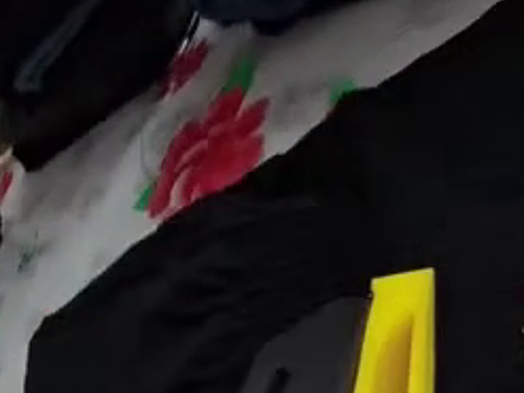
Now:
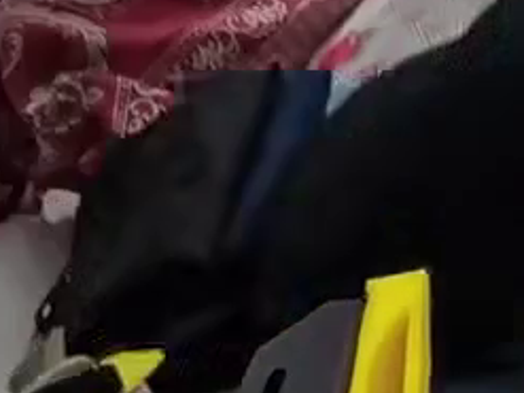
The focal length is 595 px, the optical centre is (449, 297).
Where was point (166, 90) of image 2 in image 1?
out of view
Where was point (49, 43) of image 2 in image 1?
out of view
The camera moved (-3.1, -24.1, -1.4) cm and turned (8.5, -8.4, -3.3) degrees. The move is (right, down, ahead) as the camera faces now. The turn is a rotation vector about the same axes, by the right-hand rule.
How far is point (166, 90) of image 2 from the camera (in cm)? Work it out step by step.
Match in image 1: out of view, so can't triangulate
Estimated depth ≈ 98.7 cm
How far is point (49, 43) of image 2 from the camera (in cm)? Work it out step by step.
Match in image 1: out of view, so can't triangulate
Estimated depth ≈ 89.9 cm
